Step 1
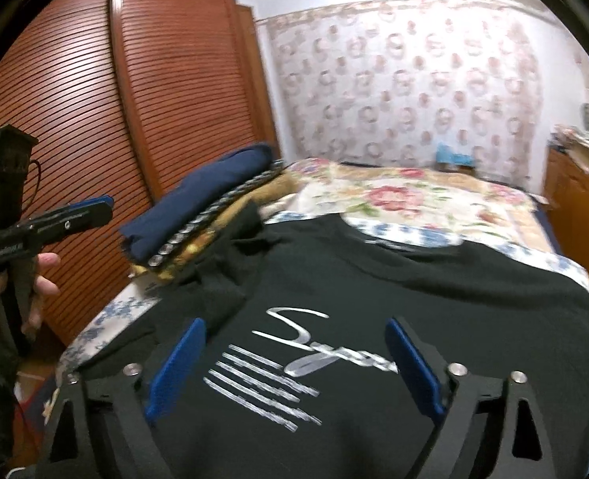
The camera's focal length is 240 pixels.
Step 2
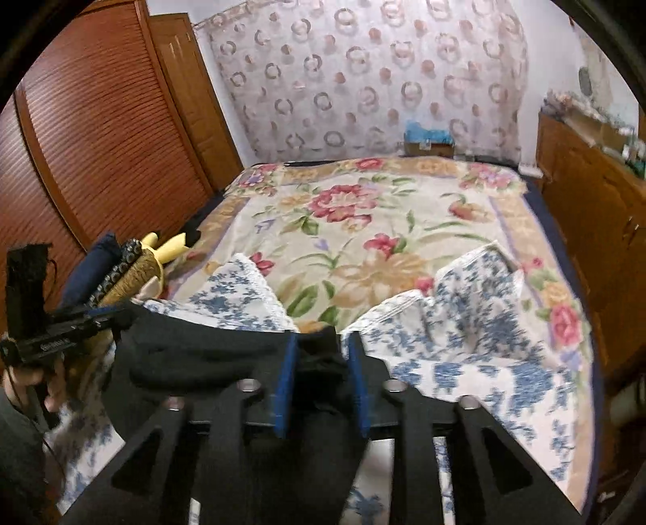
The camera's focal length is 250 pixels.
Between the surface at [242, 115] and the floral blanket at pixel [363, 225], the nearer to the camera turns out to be the floral blanket at pixel [363, 225].
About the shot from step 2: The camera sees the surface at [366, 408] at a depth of 7 centimeters.
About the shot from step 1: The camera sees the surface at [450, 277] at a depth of 27 centimeters.
